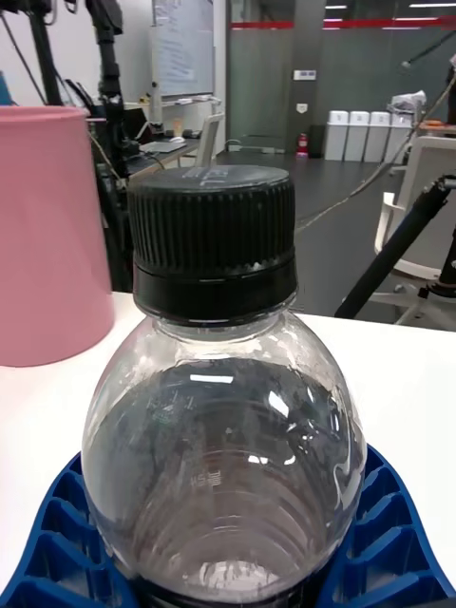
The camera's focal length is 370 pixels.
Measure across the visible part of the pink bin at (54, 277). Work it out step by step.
Actual span ≈ 25.5 cm
Opposite edges: (56, 360), (57, 107)
Span in the image = √((57 − 56)² + (360 − 107)²) = 253 px
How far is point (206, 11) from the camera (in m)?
3.833
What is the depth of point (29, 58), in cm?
201.6
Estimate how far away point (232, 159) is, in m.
5.854
